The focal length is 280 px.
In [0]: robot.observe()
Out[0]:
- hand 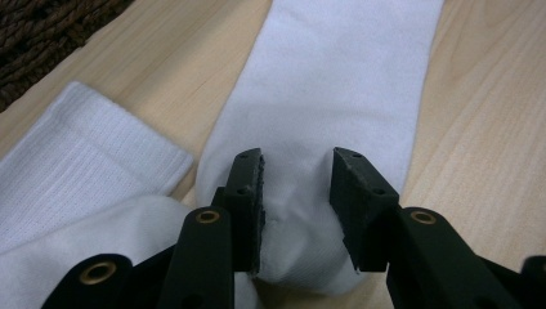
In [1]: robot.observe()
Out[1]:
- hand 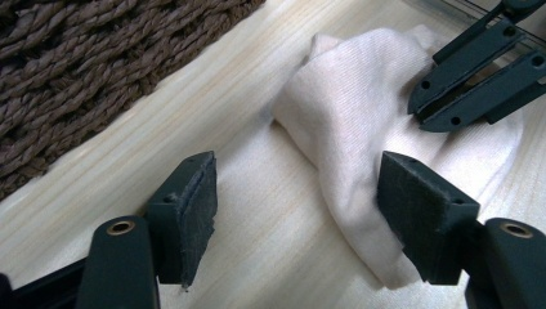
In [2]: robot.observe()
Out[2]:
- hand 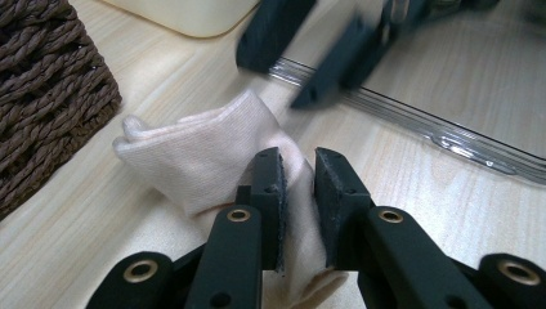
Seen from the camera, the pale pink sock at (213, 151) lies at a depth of 81 mm.
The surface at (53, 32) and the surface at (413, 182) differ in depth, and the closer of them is the surface at (53, 32).
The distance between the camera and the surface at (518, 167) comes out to 142 mm.
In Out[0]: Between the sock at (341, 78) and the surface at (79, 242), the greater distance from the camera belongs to the sock at (341, 78).
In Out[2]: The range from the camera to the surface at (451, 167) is 142 mm.
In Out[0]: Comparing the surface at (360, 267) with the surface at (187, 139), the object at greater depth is the surface at (187, 139).
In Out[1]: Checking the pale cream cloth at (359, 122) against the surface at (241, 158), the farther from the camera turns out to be the surface at (241, 158).
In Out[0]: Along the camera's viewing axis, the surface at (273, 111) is 112 mm out.
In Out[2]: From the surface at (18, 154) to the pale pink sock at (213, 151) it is 89 mm.
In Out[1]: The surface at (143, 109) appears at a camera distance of 122 mm.
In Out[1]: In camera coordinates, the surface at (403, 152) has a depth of 112 mm.
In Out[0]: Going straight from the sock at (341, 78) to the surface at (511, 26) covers 97 mm.
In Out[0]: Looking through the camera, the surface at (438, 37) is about 139 mm away.
